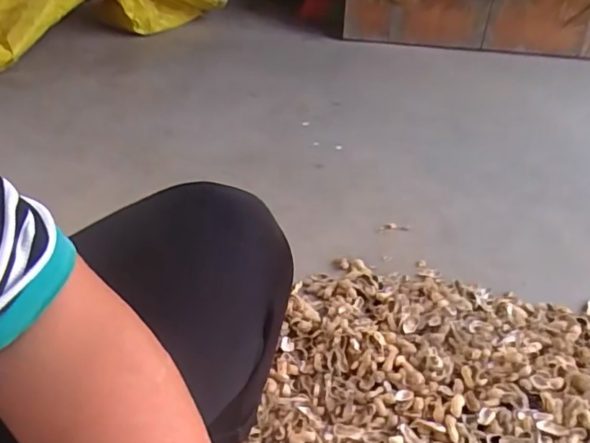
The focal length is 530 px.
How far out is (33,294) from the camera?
0.799ft

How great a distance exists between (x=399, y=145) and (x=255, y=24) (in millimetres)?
938

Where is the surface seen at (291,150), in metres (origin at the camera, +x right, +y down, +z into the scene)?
(-0.008, -0.161, 1.187)

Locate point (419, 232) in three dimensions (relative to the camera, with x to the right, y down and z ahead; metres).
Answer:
(0.227, 0.019, 0.979)

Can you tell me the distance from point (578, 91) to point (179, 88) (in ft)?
3.495

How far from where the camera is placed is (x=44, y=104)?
1.358 metres

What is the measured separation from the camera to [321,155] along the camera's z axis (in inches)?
47.12

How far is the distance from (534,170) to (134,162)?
887mm

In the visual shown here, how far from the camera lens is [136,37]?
5.609ft

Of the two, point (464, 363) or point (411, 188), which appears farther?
point (411, 188)

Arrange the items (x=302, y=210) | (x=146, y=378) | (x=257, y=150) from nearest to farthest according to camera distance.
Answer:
(x=146, y=378), (x=302, y=210), (x=257, y=150)

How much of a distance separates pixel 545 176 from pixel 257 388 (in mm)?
973

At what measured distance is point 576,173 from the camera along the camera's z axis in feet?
3.726

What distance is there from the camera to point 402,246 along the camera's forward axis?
0.950 metres

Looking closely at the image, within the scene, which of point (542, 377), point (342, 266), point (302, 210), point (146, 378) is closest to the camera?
point (146, 378)

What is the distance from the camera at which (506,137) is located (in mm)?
1259

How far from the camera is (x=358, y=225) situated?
99.6 cm

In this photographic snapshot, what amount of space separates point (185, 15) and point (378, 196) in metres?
1.080

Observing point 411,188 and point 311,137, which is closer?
point 411,188

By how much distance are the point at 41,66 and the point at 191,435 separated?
1512 mm

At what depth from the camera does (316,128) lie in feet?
4.185

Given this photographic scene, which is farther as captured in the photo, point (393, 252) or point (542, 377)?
point (393, 252)

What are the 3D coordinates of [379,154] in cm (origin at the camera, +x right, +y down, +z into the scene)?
(19.3, -15.4, 121.4)
